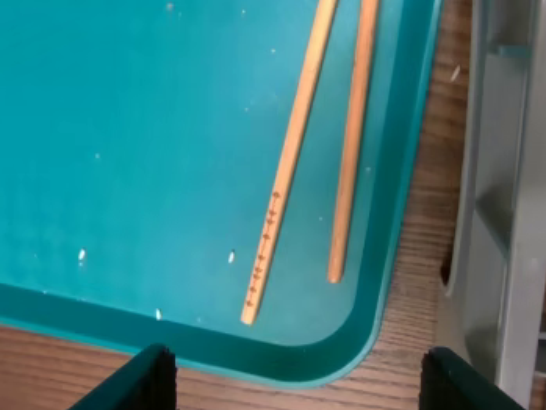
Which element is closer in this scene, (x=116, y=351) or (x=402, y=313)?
(x=402, y=313)

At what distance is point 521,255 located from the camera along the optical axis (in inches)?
5.01

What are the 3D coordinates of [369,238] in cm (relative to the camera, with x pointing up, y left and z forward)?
(-1.6, -4.6, 23.7)

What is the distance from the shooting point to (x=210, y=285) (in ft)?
0.877

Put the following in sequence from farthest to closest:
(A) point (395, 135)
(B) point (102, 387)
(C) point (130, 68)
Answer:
1. (C) point (130, 68)
2. (A) point (395, 135)
3. (B) point (102, 387)

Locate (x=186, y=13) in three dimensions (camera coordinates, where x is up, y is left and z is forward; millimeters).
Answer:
(86, 38, 227)

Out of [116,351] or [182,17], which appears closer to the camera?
[182,17]

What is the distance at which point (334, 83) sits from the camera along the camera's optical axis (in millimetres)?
222

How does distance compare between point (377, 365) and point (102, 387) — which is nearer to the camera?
point (102, 387)

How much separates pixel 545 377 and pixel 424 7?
0.180m

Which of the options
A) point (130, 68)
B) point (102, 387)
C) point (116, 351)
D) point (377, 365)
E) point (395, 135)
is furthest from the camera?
point (116, 351)

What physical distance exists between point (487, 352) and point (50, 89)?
0.227 metres

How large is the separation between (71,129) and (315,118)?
0.124 metres

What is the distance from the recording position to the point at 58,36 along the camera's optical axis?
24.4 cm

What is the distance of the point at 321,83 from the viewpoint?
223 millimetres

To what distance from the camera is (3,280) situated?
297mm

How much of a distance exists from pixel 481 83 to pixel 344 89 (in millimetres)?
65

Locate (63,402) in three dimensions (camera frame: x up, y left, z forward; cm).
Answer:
(-12.2, 12.9, 32.1)

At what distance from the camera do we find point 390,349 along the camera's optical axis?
258 millimetres

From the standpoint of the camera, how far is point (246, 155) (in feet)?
0.791

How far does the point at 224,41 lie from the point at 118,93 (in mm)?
59

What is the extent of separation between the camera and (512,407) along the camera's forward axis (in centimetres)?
6.8

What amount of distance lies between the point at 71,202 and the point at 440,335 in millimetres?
198
